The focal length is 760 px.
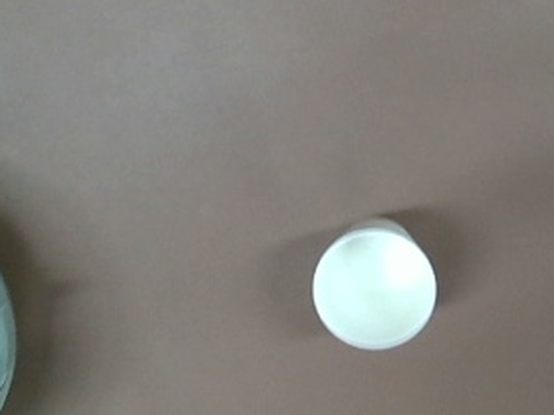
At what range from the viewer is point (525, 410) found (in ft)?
1.84

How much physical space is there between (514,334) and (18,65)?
409mm

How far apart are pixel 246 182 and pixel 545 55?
22.9 centimetres

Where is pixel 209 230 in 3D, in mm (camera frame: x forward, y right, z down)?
(566, -48, 17)

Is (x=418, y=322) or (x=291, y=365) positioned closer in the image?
(x=418, y=322)

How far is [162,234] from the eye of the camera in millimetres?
571

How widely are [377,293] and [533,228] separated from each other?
0.447 ft

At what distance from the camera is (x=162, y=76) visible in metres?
0.55

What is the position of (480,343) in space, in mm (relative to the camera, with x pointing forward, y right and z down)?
(554, 153, 103)

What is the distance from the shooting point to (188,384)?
1.945ft

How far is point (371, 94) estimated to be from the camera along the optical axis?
52.9cm

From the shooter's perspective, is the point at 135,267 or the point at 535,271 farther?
the point at 135,267

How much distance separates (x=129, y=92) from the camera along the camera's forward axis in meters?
0.55

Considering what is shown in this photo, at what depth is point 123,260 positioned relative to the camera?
0.58 m

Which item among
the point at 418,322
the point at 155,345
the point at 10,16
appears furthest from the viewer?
the point at 155,345

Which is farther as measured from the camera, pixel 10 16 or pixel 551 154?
pixel 10 16

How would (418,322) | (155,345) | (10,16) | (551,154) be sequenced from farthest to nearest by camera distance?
(155,345) > (10,16) > (551,154) > (418,322)

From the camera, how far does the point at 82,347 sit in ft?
1.96

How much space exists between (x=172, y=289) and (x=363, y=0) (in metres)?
0.25

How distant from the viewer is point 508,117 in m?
0.52

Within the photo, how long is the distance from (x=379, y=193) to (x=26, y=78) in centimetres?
26.5

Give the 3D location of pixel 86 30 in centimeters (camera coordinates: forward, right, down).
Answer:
(54.8, -13.2, -12.5)

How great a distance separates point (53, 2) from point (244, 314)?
261 mm
